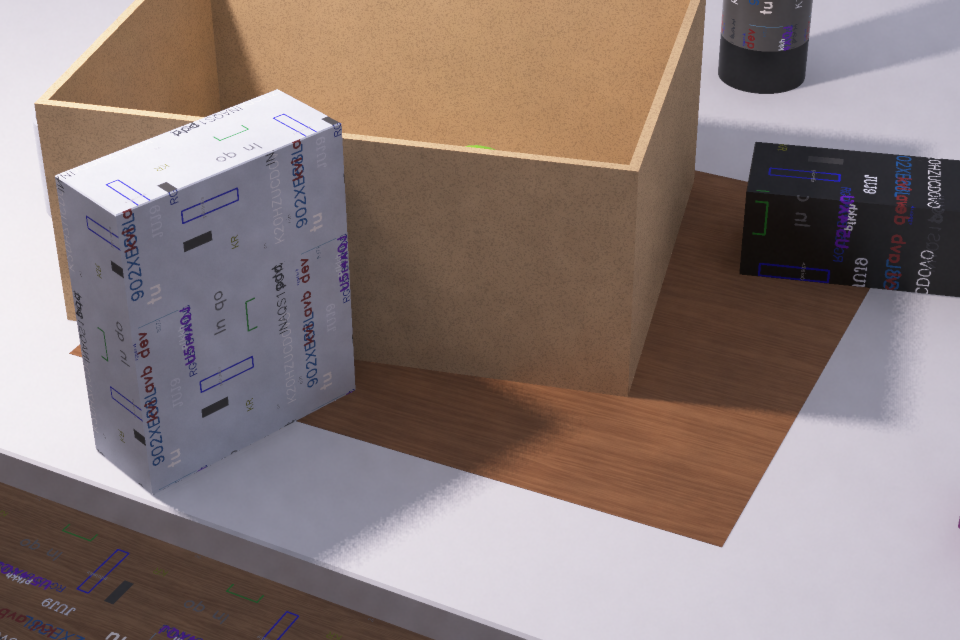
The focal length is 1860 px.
The camera sees the box at (210, 285) at a depth of 4 feet.
The spot at pixel (793, 304) appears at a camera distance of 4 feet.
The distance from the camera to the spot at pixel (439, 506) comes out to 4 feet.
